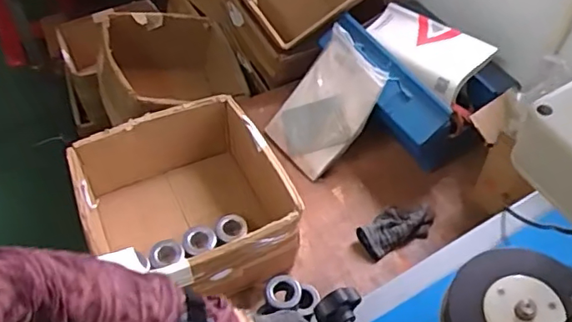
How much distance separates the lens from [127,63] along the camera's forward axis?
149.4 cm

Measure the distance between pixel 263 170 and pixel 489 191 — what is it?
46.8 cm

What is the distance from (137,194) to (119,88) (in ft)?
0.959

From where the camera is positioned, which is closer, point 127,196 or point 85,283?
point 85,283

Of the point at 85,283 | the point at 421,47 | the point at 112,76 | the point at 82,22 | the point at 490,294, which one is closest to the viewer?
the point at 85,283

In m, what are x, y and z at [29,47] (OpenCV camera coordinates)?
(-0.977, -0.434, 2.079)

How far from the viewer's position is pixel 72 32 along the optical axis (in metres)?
1.683

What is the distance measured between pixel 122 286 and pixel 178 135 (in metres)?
0.579

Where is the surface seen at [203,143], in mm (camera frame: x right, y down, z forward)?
(-166, -34, 1090)

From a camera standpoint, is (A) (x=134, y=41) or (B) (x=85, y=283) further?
(A) (x=134, y=41)

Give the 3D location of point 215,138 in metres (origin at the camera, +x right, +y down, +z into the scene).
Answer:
(-0.140, -0.044, 1.082)

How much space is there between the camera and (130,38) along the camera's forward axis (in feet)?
4.744

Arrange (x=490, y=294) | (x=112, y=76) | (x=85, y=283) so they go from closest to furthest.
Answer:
1. (x=85, y=283)
2. (x=490, y=294)
3. (x=112, y=76)

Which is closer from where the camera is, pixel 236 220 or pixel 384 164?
pixel 236 220

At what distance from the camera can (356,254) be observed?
1.029m

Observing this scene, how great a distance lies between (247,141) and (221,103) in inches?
3.79

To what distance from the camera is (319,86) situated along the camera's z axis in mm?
1131

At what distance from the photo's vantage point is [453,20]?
1.363 m

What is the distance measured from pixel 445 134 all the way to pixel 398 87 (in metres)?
0.143

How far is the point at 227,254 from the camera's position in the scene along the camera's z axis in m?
0.846

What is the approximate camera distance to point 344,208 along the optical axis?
43.30 inches

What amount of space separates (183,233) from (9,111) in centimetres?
150.1

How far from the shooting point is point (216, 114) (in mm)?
1029
